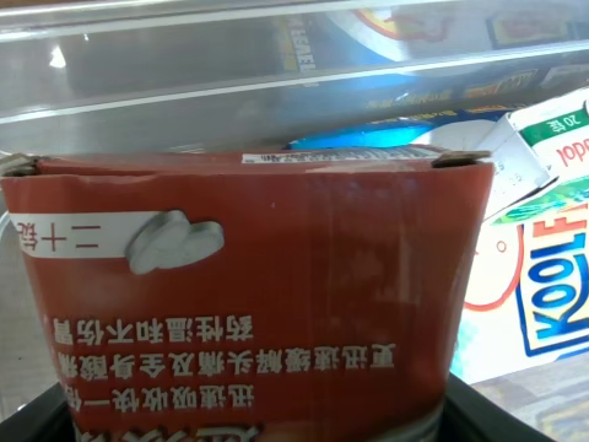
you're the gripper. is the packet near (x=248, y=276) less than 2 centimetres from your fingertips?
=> No
